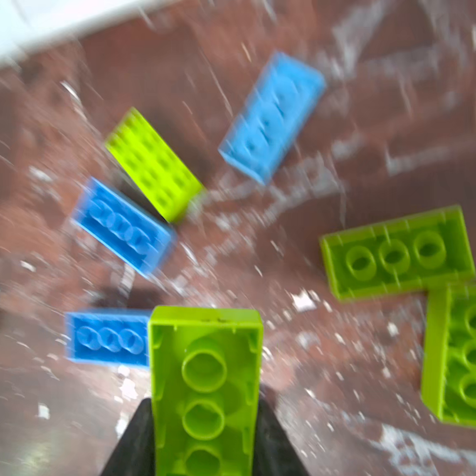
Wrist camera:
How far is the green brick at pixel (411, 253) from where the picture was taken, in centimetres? Close to 14.7 cm.
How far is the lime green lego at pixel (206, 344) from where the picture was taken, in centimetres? Close to 7.7 cm.
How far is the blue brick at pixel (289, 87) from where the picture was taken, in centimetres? Close to 16.8 cm.
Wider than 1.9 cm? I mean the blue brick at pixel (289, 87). yes
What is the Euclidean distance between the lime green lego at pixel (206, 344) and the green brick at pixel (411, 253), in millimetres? Best guess: 131 mm.
